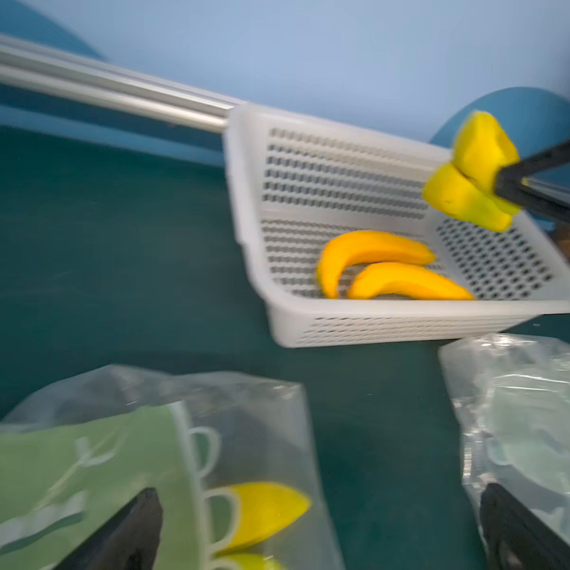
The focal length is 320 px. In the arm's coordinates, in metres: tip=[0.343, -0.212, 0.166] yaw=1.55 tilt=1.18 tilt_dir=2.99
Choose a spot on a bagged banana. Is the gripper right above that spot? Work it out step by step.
Bagged banana: at (265, 513)
Spot straight below the gripper: (260, 528)
Gap right in the image ≈ 0.002 m
Gap up in the image ≈ 0.006 m
Image right, in the arm's axes = (cos(yaw), sin(yaw)) = (cos(1.55), sin(1.55)) = (0.021, 1.000)
Image up, in the arm's axes = (-sin(yaw), cos(yaw)) = (-1.000, 0.021)
Move = gap right × image right + gap up × image up = 0.002 × (0.021, 1.000) + 0.006 × (-1.000, 0.021) = (-0.006, 0.002) m
Target = tip + move = (0.343, -0.212) + (-0.006, 0.002) = (0.337, -0.210) m
Length of the move = √((-0.006)² + 0.002²) = 0.006 m
Lined up (within 0.02 m)? 0.006 < 0.02, so yes
